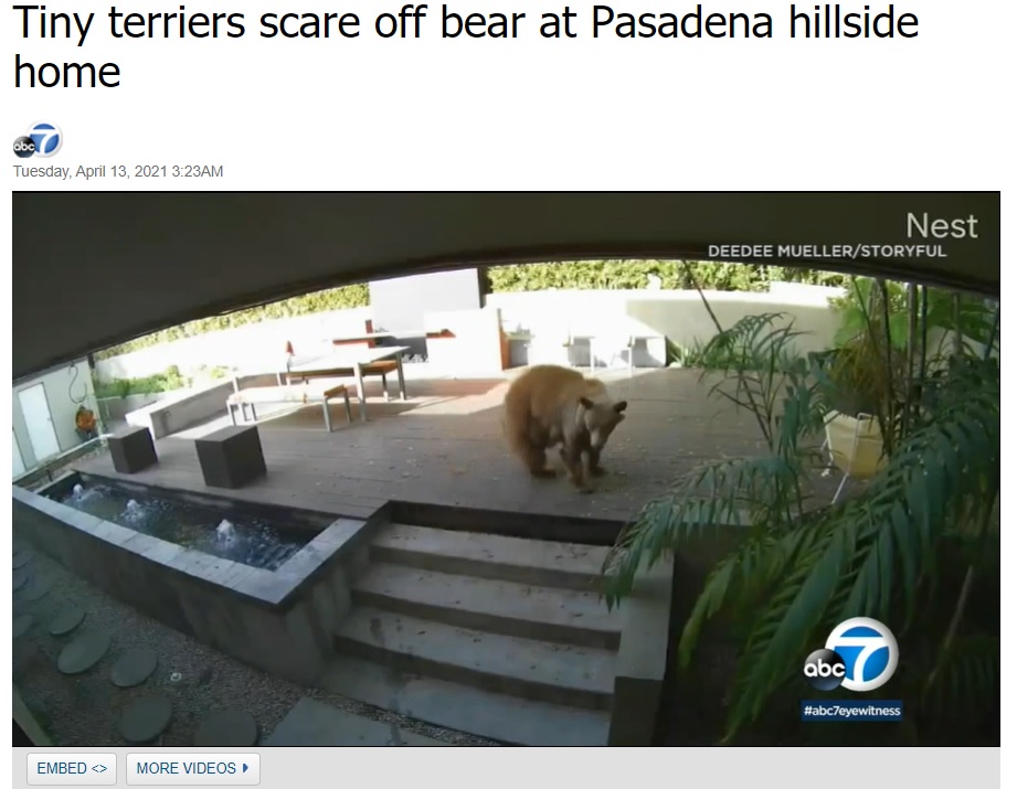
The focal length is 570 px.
How far back from the lens is the brown bear at (560, 420)? Tell me briefly.
Around 430 cm.
